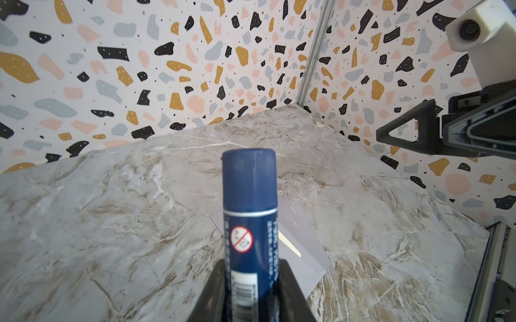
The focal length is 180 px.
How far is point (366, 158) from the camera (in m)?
0.602
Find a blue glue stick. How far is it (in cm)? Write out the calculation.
Pixel: (251, 258)
Opposite edges: (224, 236), (277, 234)
Size in pixels = √((277 - 224)² + (236 - 234)²) = 53 px
Real size ≈ 2.1 cm
Distance from the camera = focal length · real size / size in pixels = 180 · 2.1 / 53 = 7.1 cm
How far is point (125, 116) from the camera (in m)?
0.482
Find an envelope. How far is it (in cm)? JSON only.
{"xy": [300, 247], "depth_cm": 36.0}
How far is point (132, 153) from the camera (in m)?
0.474
